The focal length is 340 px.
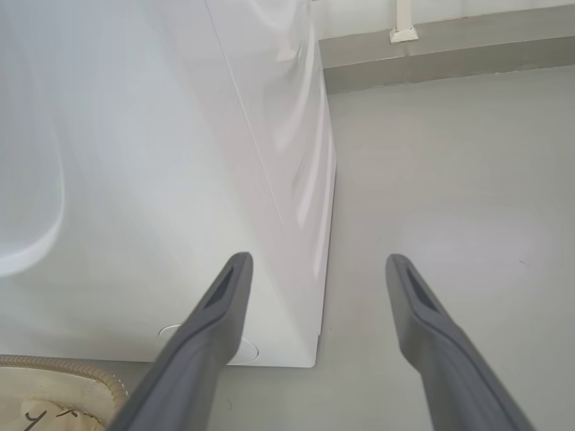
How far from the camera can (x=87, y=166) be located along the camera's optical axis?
192 mm

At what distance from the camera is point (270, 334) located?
1.038 ft

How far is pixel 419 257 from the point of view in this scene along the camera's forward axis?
0.467m

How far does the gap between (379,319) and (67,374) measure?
1.091ft

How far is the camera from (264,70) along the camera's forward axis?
25.2 centimetres

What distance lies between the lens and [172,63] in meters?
0.145

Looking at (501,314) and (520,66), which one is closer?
(501,314)

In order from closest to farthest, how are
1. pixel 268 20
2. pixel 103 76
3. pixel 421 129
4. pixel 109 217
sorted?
pixel 103 76 < pixel 109 217 < pixel 268 20 < pixel 421 129

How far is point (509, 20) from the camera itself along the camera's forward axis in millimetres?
798

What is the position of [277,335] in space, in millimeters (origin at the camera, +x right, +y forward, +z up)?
(-9, 317, -112)

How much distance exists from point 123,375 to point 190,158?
0.377 m

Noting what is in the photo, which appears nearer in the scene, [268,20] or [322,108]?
[268,20]

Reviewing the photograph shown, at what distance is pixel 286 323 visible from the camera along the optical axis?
0.300m

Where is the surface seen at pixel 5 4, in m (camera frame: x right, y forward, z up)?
(-0.113, 0.134, 0.085)

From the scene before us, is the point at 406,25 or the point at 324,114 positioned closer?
the point at 324,114

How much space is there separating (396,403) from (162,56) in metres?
0.369

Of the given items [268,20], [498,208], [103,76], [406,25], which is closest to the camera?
[103,76]

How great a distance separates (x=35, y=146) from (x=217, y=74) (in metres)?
0.125

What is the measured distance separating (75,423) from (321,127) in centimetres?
47.5

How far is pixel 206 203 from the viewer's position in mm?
199

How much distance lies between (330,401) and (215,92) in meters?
0.332

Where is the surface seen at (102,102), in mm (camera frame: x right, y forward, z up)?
(-86, 160, 53)

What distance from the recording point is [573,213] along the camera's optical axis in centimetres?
45.4
